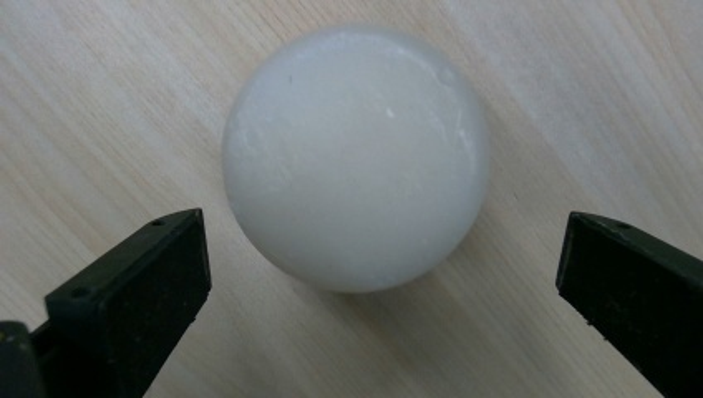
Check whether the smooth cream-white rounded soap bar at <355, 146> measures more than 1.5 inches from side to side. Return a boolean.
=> true
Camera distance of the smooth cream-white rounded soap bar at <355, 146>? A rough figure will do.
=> around 8 centimeters
